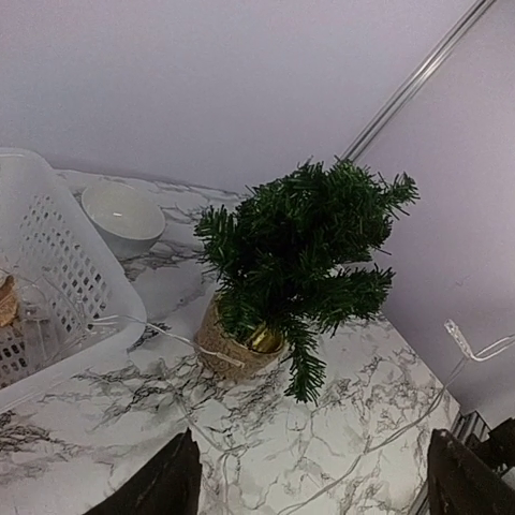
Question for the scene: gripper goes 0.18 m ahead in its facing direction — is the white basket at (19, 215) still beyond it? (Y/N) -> Y
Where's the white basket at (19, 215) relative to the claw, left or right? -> left
